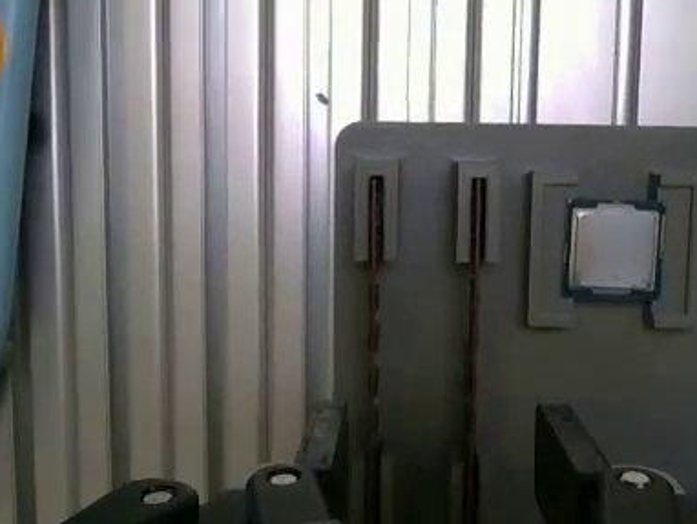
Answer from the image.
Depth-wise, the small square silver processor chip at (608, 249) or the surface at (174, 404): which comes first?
the small square silver processor chip at (608, 249)
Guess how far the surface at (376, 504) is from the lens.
0.276 m
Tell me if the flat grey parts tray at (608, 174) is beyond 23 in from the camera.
no
